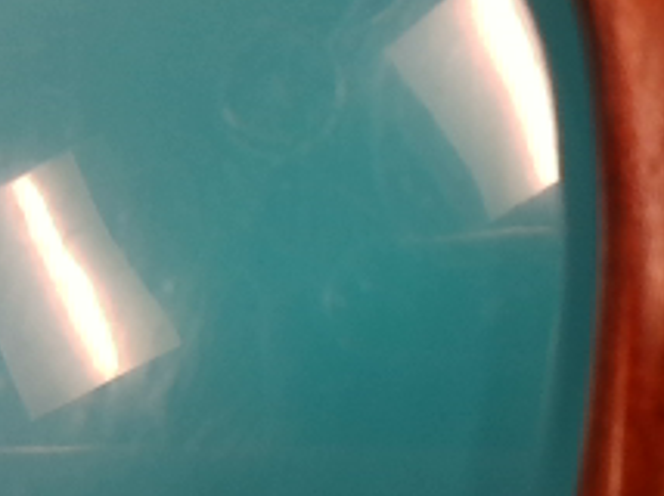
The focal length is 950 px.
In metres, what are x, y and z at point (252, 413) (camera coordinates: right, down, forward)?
(-0.006, 0.012, 0.071)

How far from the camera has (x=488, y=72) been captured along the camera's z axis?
7.2 cm

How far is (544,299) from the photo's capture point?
69 mm

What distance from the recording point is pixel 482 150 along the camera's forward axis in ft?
0.233

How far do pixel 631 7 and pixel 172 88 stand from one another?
34mm

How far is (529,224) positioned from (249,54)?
2.5cm

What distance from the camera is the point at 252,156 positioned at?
7.3cm

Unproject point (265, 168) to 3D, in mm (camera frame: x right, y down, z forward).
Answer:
(-5, -6, 73)

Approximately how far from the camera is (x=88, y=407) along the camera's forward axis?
7.2 centimetres

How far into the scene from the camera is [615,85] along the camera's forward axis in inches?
2.49

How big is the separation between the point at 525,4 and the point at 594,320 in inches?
0.96

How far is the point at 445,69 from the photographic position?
0.072 m

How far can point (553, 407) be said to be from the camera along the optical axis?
6.8cm

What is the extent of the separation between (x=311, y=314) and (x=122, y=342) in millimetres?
14

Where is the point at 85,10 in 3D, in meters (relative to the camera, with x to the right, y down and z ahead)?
(-0.019, -0.018, 0.075)

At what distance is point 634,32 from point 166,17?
0.035 metres

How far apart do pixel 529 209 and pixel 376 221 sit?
0.45 inches

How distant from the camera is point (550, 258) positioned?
0.070m
